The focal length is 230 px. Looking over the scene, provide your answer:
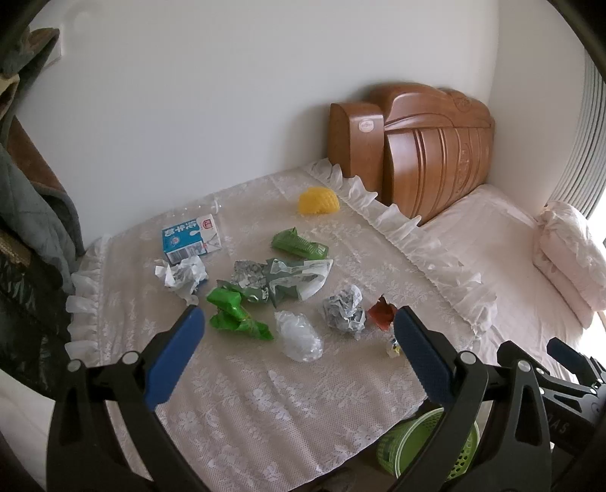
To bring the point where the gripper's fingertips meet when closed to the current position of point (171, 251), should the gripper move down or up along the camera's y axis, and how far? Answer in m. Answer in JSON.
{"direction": "up", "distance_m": 0.027}

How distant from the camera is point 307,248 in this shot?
37.9 centimetres

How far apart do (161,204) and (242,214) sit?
21.0 cm

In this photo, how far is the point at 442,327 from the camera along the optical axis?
295mm

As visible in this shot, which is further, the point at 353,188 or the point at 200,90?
the point at 353,188

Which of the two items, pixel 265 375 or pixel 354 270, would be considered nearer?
pixel 265 375

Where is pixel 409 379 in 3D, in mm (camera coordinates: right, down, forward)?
(146, 176, 247)

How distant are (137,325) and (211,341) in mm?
142

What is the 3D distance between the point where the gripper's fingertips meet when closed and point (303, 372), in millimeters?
184

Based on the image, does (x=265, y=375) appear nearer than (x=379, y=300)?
Yes

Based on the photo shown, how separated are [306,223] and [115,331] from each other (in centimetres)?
41.9

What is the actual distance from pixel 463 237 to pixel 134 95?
124.9 cm

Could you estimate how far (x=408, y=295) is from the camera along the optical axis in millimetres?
340

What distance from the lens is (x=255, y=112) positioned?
47.3 centimetres

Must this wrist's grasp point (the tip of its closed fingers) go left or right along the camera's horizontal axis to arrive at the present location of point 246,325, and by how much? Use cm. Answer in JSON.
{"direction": "left", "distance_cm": 6.5}

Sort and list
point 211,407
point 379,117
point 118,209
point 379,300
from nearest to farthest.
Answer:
1. point 211,407
2. point 379,300
3. point 118,209
4. point 379,117

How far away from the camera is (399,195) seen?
0.675m

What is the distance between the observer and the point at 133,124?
0.338 metres

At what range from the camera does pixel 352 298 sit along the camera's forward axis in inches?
11.09

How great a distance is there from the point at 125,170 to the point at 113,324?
32.0cm

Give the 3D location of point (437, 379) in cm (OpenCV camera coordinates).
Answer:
(5.1, 4.9, 6.4)

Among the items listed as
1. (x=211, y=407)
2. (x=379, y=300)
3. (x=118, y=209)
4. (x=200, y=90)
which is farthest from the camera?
(x=118, y=209)

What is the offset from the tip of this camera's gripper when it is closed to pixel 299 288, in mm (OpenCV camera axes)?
(1, 24, 189)

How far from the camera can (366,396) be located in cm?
23.8

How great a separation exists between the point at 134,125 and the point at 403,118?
711 millimetres

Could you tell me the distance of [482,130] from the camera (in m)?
0.920

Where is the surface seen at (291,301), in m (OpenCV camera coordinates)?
(-0.012, 0.081, 0.342)
